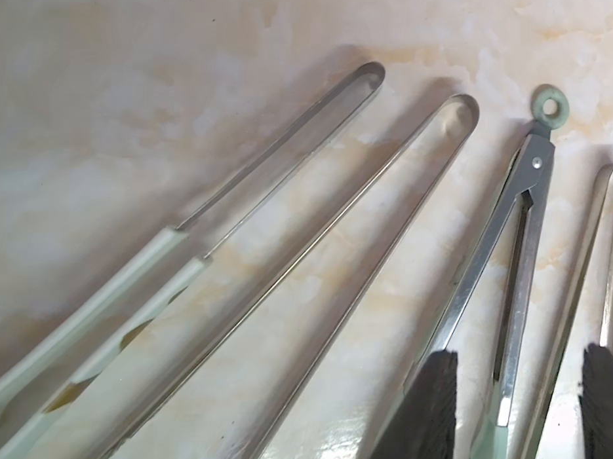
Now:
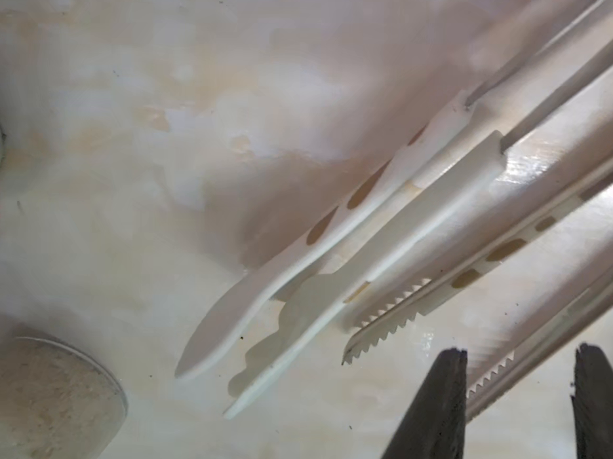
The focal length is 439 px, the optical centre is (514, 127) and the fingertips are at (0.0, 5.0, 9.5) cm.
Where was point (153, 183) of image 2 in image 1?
out of view
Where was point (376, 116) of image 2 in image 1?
[103, 263]
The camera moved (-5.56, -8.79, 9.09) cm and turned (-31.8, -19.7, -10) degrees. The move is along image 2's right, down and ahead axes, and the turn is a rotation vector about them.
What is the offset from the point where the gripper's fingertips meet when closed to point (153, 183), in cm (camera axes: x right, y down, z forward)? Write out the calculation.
Match in image 1: out of view, so can't triangulate
Estimated depth ≈ 15.7 cm
Right of the camera = (x − centre x) × depth ÷ focal length = (153 − 514) × 15.7 ÷ 439 = -12.9 cm
Down from the camera = (y − centre y) × depth ÷ focal length = (183 − 127) × 15.7 ÷ 439 = 2.0 cm
Offset = (right, down, depth) − fingertips = (-12.9, 2.0, 15.7) − (0.0, 5.0, 9.5) = (-12.9, -3.0, 6.2) cm
Between the fingers? no
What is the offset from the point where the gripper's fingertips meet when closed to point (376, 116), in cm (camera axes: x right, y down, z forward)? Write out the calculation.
Match in image 1: (103, 263)
Lens distortion: small
Corrected for the turn = (103, 263) rotated by (31.8, 19.7, 10) degrees = (324, -40)
Disparity in y = -40 − 116 = -156 px
Pixels from centre = -40 − 127 = -167 px
Depth = (focal length × move down − pixels from centre × move ahead) ÷ disparity = (439 × (-8.79) − (-167) × 9.09) ÷ (-156) = (-3858.81 − (-1518.03)) ÷ (-156) = -2340.78 ÷ (-156) = 15.0 cm
Right of the camera = (x − centre x) × depth ÷ focal length = (376 − 514) × 15.0 ÷ 439 = -4.7 cm
Down from the camera = (y − centre y) × depth ÷ focal length = (116 − 127) × 15.0 ÷ 439 = -0.4 cm
Offset = (right, down, depth) − fingertips = (-4.7, -0.4, 15.0) − (0.0, 5.0, 9.5) = (-4.7, -5.4, 5.5) cm
Between the fingers? no
